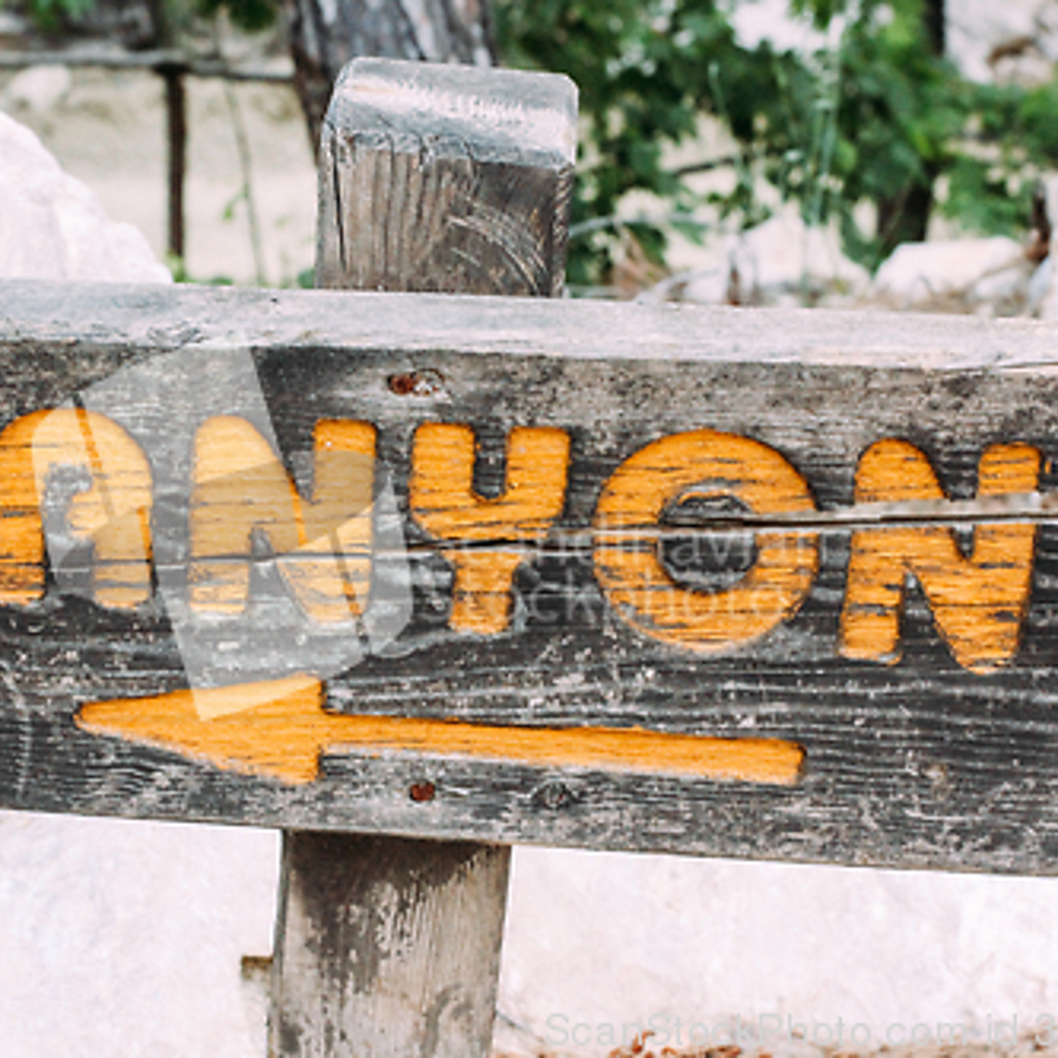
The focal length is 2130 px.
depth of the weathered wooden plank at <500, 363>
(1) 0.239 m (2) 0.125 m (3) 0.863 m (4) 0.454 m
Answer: 3
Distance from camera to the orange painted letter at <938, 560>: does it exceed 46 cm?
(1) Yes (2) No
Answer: 1
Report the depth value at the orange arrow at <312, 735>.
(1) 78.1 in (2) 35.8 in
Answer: 2
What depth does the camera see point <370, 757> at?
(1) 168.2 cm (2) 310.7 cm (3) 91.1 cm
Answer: 3
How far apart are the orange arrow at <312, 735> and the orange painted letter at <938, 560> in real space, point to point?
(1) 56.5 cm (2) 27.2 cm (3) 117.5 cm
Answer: 2
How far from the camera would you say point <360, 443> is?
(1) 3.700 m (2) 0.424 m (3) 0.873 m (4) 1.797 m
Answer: 3
